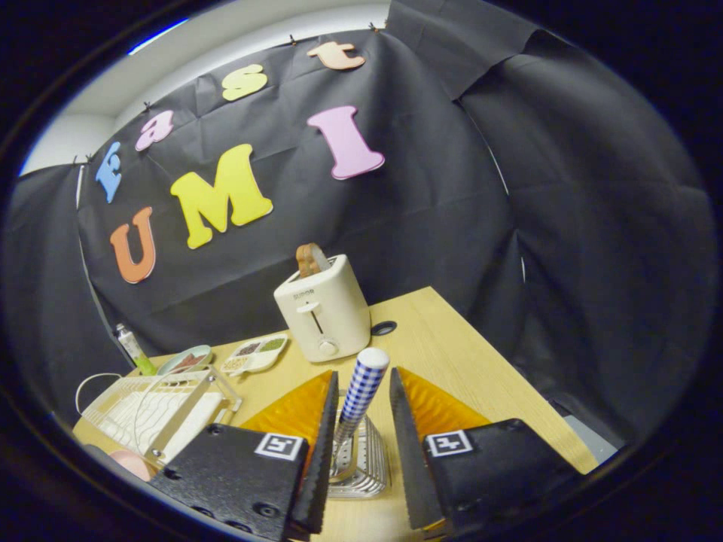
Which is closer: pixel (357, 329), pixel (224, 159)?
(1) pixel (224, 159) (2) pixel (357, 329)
2

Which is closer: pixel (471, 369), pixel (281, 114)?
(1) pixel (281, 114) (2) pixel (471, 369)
2

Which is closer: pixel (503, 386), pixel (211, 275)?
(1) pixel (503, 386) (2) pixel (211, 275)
1

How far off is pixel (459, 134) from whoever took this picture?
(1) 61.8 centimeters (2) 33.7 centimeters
1

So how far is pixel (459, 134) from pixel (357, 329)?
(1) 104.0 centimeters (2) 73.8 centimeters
2

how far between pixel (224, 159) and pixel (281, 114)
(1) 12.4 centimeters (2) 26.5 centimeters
2

